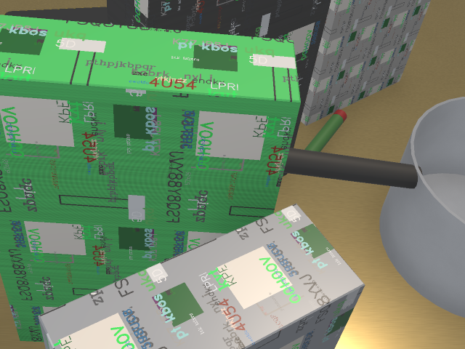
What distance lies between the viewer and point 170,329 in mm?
317

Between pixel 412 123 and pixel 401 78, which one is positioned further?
pixel 401 78

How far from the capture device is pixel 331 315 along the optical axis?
0.355 meters

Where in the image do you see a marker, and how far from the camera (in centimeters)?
(327, 131), 73.4 centimeters

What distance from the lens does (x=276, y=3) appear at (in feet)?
1.624

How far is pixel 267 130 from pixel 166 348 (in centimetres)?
13.0

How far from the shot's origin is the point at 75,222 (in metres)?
0.417

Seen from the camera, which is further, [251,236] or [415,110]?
[415,110]

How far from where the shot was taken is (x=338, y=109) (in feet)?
2.566

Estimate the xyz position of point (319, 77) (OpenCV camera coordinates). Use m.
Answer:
(0.097, -0.108, 0.705)

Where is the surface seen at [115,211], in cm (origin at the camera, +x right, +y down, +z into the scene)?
(-7.6, 2.4, 40.9)

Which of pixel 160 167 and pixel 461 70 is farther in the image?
pixel 461 70

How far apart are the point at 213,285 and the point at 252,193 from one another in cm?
7.9

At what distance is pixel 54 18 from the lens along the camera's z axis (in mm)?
837

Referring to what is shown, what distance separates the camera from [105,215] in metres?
0.412

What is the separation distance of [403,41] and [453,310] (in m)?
0.340

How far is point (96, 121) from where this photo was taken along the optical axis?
35.1 centimetres

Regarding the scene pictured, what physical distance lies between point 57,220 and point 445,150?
1.481 feet
